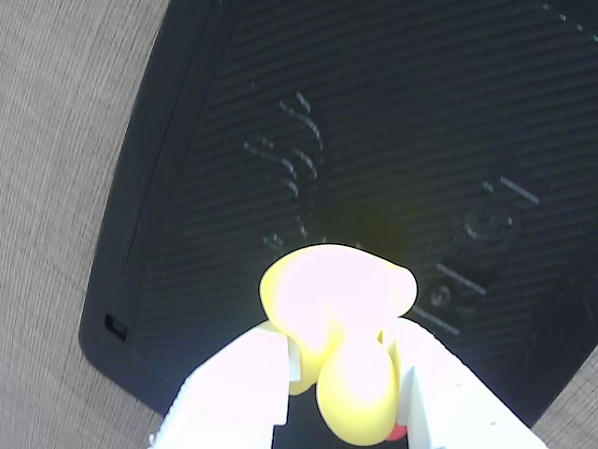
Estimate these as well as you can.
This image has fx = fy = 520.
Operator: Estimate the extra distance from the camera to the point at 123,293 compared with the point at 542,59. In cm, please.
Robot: Roughly 5.2 centimeters.
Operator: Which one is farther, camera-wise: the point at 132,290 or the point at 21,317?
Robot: The point at 21,317, it's more distant.
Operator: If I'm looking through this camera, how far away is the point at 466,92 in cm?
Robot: That's 10.0 centimeters.
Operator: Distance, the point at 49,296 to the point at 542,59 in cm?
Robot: Roughly 18.1 centimeters.
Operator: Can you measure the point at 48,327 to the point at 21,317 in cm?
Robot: Straight line: 2.0 centimeters.
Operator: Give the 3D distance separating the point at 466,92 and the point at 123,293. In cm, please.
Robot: Just about 11.4 centimeters.
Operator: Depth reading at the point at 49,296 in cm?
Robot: About 16.7 centimeters.
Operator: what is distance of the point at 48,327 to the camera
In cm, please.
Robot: Looks like 17.4 centimeters.
